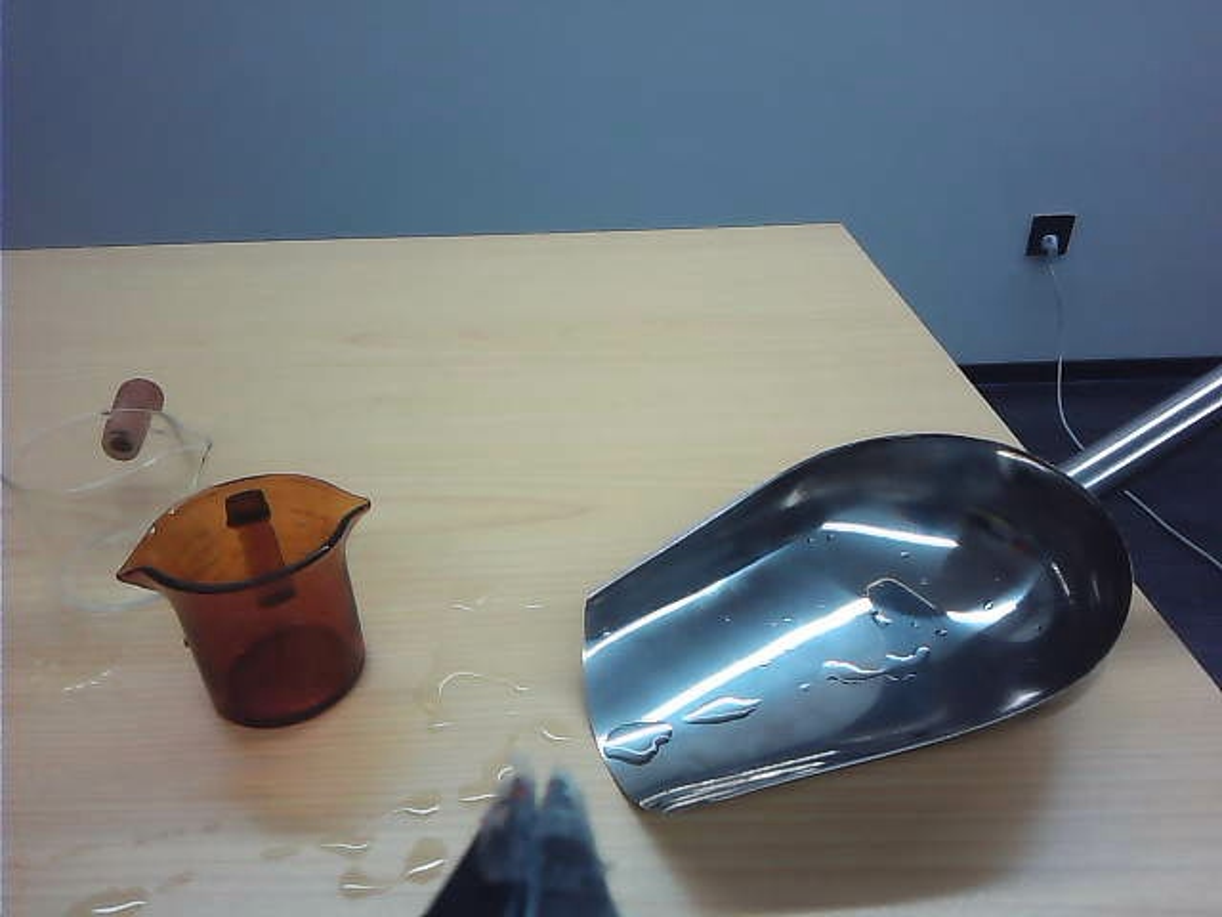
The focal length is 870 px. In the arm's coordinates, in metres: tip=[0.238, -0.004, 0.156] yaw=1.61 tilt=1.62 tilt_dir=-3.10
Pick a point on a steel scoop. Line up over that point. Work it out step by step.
Steel scoop: pixel (905, 591)
Where the gripper would land: below the picture
Gap right in the picture ≈ 0.093 m
Gap up in the picture ≈ 0.158 m
Picture right, in the arm's axes = (cos(yaw), sin(yaw)) = (cos(1.61), sin(1.61)) = (-0.039, 0.999)
Picture up, in the arm's axes = (-sin(yaw), cos(yaw)) = (-0.999, -0.039)
Move = gap right · picture right + gap up · picture up = 0.093 · (-0.039, 0.999) + 0.158 · (-0.999, -0.039) = (-0.161, 0.087) m
Goal = tip + move = (0.238, -0.004) + (-0.161, 0.087) = (0.077, 0.083) m
Distance to move = √((-0.161)² + 0.087²) = 0.183 m
Lined up to begin with (within 0.02 m)? 0.183 ≥ 0.02, so no
